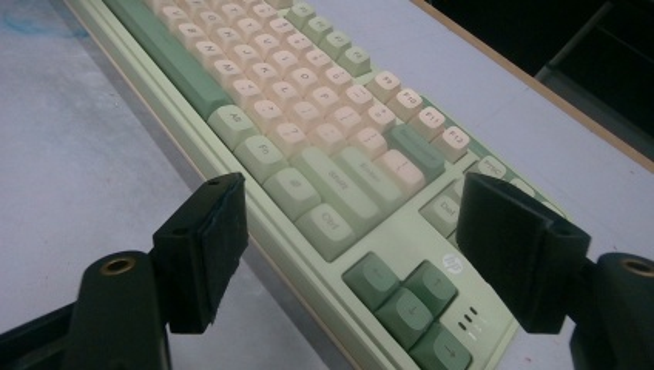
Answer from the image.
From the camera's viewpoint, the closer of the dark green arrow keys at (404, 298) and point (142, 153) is the dark green arrow keys at (404, 298).
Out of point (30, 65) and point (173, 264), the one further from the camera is point (30, 65).
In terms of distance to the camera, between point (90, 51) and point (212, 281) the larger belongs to point (90, 51).
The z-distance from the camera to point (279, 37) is 221 mm.
